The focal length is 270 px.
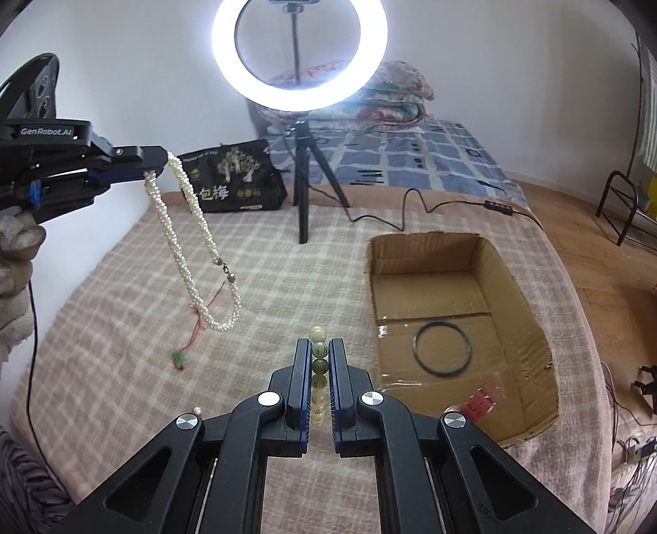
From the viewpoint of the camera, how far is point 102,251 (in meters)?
0.481

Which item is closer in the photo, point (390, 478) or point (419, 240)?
point (390, 478)

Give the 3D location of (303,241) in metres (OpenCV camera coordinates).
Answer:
(-0.041, -0.043, 0.444)

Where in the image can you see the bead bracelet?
(319, 367)

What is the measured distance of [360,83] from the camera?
1.001 feet

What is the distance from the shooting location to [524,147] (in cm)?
121.1

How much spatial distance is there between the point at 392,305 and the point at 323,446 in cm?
18.3

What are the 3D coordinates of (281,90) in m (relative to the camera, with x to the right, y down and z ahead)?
(-0.068, -0.267, 0.336)

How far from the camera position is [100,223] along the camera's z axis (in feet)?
1.523

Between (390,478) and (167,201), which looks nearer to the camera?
(390,478)

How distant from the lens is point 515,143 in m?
1.224

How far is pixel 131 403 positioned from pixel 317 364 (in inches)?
11.91

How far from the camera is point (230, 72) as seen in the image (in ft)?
1.040

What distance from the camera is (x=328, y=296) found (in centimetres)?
34.9

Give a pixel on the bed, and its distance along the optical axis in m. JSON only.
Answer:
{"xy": [108, 293], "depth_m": 0.378}

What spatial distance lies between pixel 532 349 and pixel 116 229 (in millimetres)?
832

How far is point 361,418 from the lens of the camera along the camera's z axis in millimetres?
69

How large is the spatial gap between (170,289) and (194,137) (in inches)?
24.80

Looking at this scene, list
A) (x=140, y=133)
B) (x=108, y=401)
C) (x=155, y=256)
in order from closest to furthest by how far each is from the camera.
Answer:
1. (x=108, y=401)
2. (x=155, y=256)
3. (x=140, y=133)
